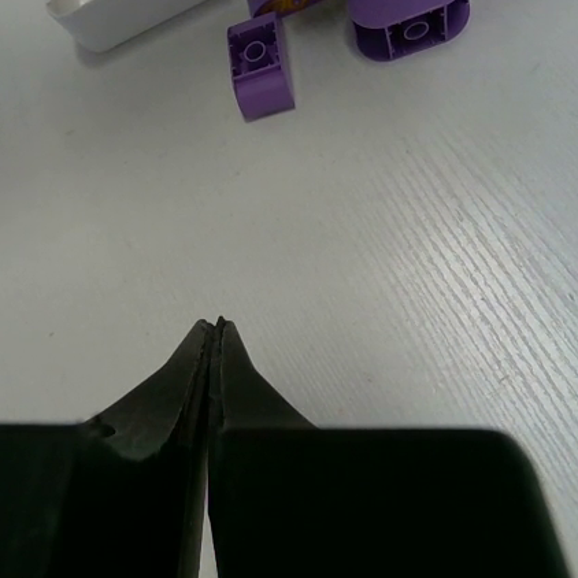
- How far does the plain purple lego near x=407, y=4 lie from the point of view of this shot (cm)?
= 27
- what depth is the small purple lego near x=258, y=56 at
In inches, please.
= 13
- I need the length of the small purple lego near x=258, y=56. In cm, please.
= 6
